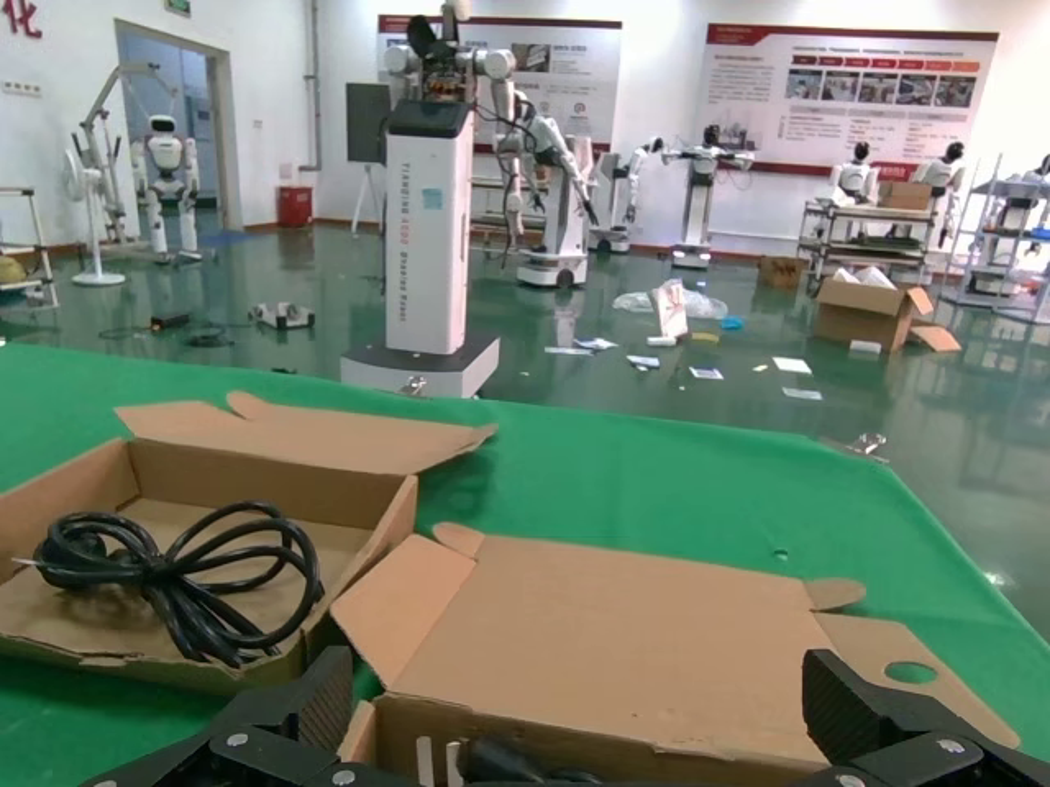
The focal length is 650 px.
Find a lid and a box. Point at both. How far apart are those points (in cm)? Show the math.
Lid: pixel (322, 438), depth ≈ 62.9 cm
Box: pixel (337, 471), depth ≈ 50.7 cm
Difference in the image plane ≈ 5.4 cm
Depth difference = 62.9 − 50.7 = 12.2 cm
Straight-line distance = √(difference in the image plane² + depth difference²) = √(5.4² + 12.2²) = 13.3 cm
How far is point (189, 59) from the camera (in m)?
5.88
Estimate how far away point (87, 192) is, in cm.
482.1
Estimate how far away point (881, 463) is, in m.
0.71
